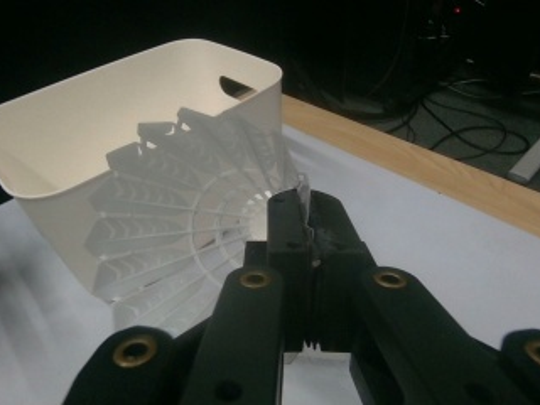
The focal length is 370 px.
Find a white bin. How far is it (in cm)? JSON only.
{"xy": [86, 154], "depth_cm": 42.4}
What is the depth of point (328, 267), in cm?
7.8
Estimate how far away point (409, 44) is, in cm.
141.9
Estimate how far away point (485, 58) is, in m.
1.80
